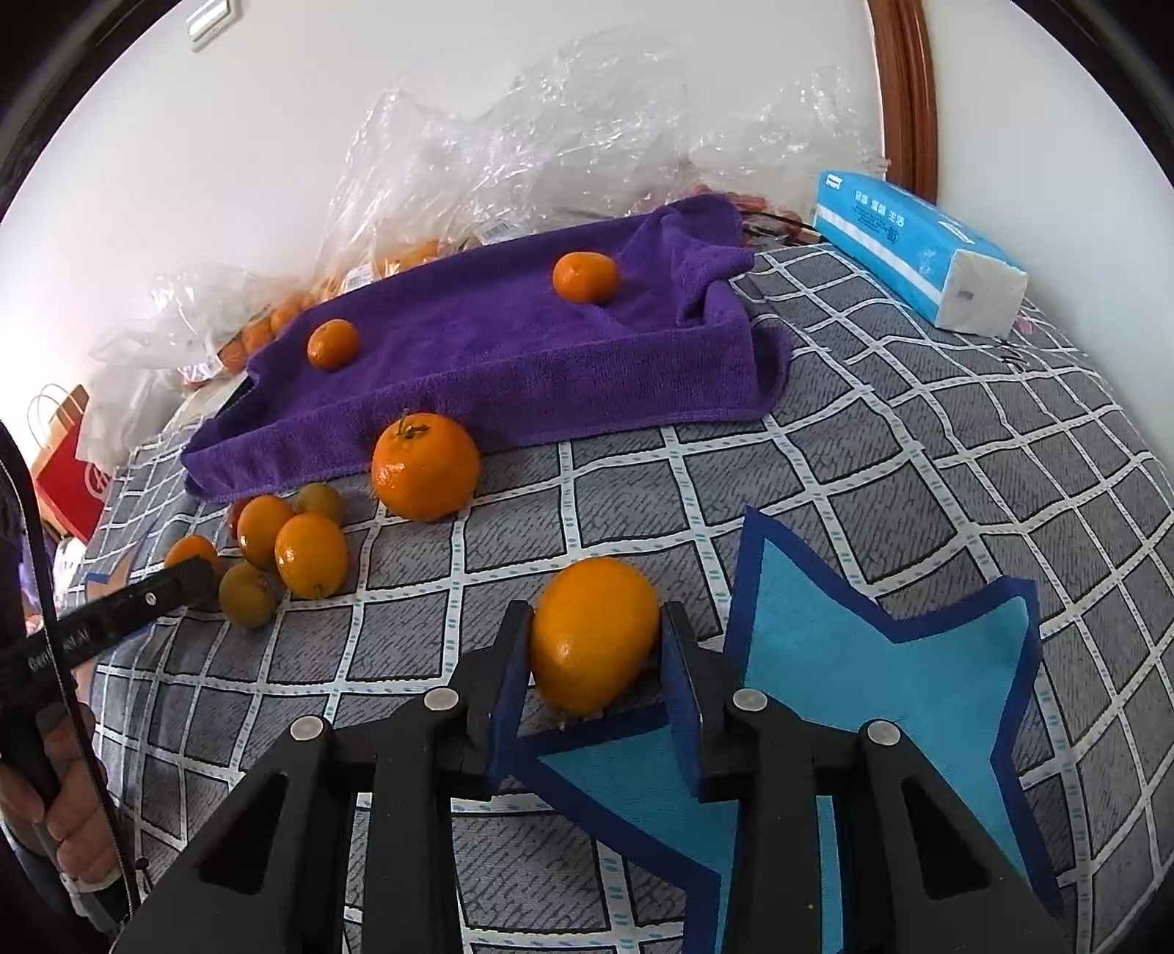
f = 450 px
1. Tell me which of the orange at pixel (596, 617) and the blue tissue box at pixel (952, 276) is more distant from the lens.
The blue tissue box.
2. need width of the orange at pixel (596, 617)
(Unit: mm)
Approx. 29 mm.
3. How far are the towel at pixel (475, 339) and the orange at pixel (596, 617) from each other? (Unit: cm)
Approx. 21.3 cm.
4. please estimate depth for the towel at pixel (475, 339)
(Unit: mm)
Approx. 257 mm.
